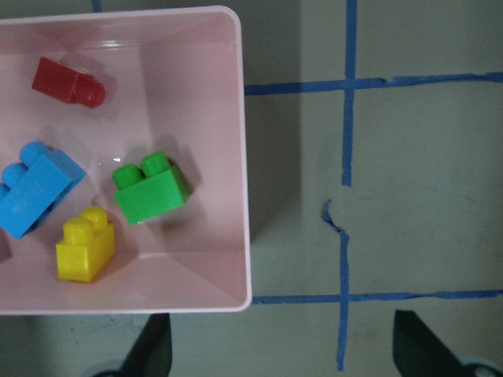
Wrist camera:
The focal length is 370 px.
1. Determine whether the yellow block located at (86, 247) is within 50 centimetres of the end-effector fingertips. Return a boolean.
true
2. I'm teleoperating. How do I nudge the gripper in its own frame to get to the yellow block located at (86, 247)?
17.5 centimetres left, 2.2 centimetres down and 19.4 centimetres forward
